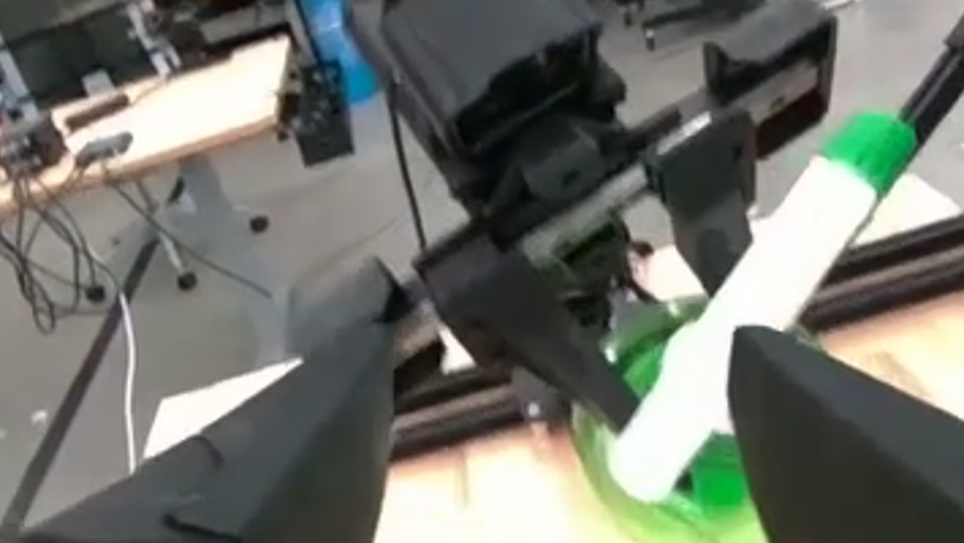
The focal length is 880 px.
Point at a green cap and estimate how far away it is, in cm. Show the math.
Pixel: (870, 145)
Edges: (845, 125), (905, 168)
Apparent size = √((905 - 845)² + (168 - 125)²) = 74 px
Physical size ≈ 1.4 cm
Distance = focal length · physical size / apparent size = 880 · 1.4 / 74 = 16.6 cm
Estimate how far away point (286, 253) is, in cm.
316.5
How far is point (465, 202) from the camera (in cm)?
26.1
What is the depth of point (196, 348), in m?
2.762
